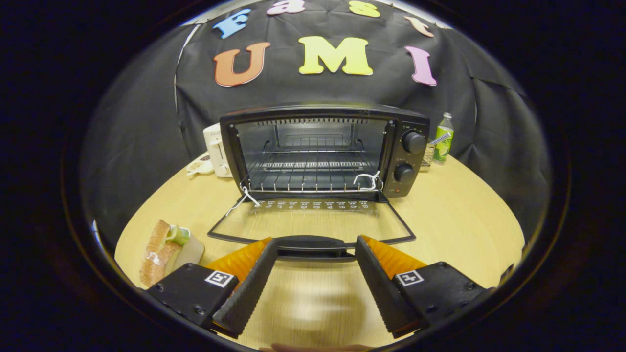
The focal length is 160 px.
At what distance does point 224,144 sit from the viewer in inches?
8.89

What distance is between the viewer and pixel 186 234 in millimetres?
167

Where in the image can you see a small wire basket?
(428,154)

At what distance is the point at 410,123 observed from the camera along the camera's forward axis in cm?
19.8

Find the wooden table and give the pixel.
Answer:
(459, 220)

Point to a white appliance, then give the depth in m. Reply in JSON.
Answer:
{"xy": [217, 149], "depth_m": 0.335}

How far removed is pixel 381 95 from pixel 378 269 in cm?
80.6

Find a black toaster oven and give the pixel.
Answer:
(324,151)

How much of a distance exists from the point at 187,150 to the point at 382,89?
1.108m

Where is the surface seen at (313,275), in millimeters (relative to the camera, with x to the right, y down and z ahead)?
(-5, 140, 178)

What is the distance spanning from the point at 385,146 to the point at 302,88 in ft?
1.953

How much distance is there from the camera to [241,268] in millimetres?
85

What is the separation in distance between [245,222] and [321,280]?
7.02 inches

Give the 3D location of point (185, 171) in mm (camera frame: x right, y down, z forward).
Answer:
(-490, -45, 448)

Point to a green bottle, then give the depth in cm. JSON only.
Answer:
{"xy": [443, 137], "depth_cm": 31.8}

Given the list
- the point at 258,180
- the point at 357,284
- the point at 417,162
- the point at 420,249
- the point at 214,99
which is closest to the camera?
the point at 357,284

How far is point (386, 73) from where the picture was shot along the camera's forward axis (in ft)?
1.824

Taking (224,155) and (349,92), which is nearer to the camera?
(224,155)

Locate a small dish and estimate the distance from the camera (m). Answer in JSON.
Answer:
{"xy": [199, 165], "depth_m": 0.440}

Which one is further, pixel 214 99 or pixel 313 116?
pixel 214 99

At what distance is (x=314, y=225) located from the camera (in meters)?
0.261

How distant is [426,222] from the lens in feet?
0.790

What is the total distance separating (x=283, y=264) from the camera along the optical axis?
0.629ft
